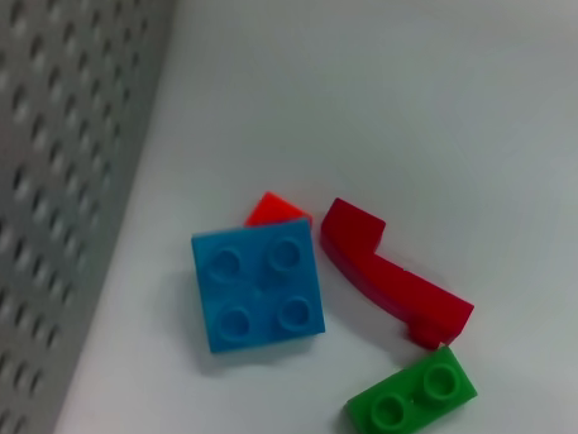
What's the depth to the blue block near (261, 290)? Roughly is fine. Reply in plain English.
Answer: Roughly 198 mm from the viewpoint.
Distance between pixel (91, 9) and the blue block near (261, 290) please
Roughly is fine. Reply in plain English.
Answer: Around 78 mm, point to point.
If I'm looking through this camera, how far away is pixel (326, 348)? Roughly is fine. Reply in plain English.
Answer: Roughly 208 mm.
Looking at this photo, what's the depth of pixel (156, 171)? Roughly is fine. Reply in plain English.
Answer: Maybe 225 mm.
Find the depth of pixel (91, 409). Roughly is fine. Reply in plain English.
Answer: About 202 mm from the camera.
